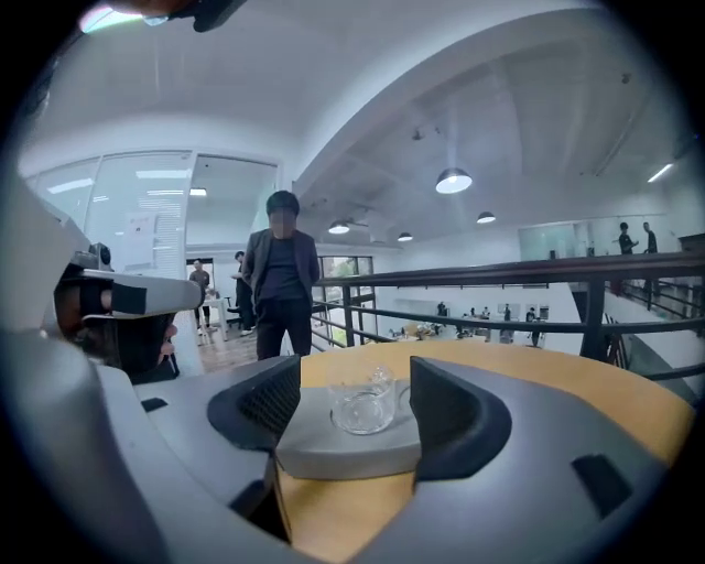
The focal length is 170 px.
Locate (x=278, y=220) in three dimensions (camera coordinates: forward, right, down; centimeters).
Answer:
(87.3, -42.9, -33.6)

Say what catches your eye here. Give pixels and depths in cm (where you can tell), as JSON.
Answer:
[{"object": "cup", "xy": [364, 402]}, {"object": "tray", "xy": [347, 449]}, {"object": "metal railing", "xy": [496, 274], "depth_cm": 48.9}]

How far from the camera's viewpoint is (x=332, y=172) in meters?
3.270

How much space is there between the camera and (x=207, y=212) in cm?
305.7

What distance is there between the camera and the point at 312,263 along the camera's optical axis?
1.065 metres

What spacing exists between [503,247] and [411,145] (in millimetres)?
3749

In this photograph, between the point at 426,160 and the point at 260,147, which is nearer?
the point at 260,147

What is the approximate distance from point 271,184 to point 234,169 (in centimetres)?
44.3

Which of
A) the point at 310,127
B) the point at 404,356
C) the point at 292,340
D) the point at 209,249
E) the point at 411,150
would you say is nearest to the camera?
the point at 404,356

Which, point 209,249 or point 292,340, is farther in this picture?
point 209,249

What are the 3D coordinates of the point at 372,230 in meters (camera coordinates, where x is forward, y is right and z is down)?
(4.582, 0.545, -1.389)

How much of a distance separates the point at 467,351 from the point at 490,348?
0.074 m

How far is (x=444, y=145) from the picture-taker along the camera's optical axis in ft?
8.053

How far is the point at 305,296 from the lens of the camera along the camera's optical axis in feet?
3.280

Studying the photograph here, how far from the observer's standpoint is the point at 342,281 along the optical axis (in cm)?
120.8

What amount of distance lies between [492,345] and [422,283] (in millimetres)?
395

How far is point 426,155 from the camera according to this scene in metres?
2.782

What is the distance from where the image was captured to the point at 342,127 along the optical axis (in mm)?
984
